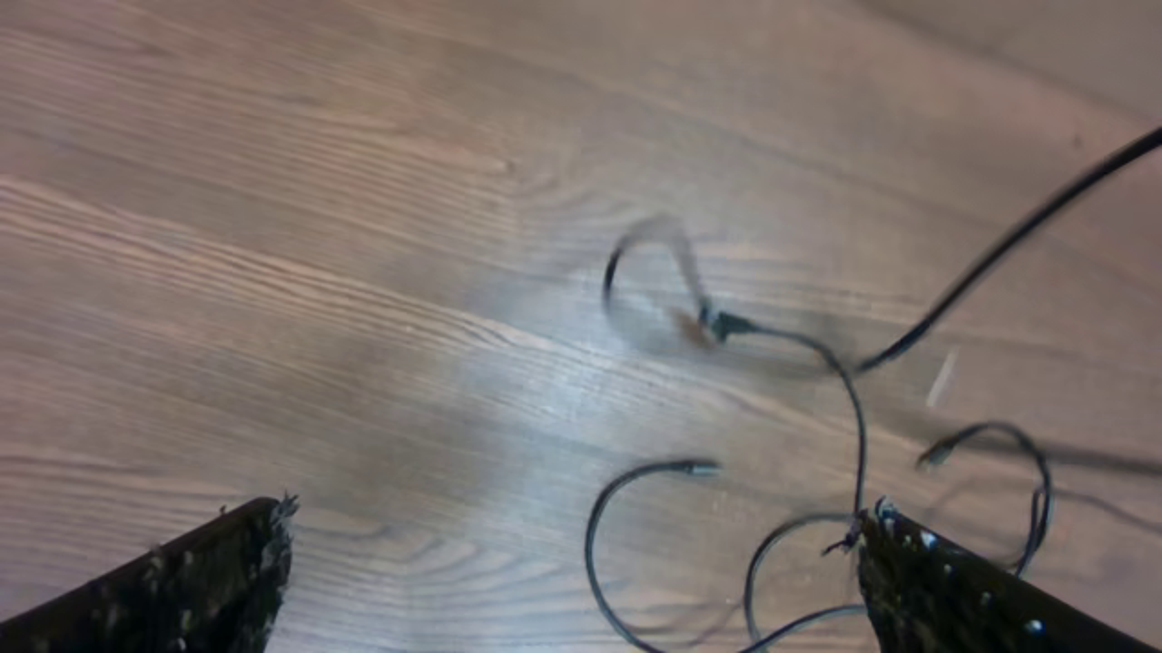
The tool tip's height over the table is 35 centimetres.
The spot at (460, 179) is 0 centimetres above the table.
